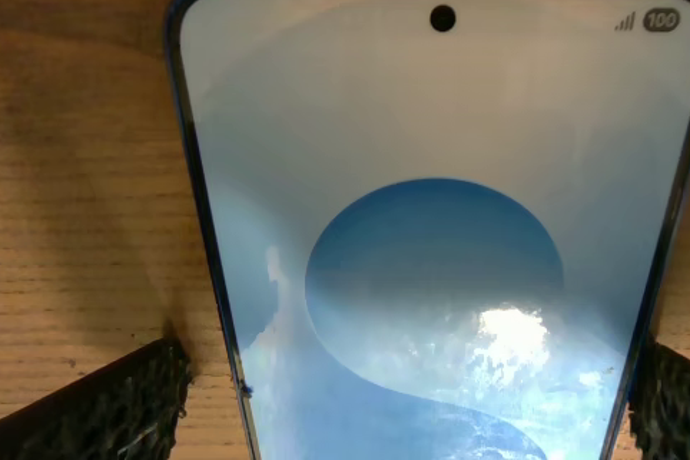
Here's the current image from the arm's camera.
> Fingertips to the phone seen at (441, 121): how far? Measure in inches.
About 2.1 inches.
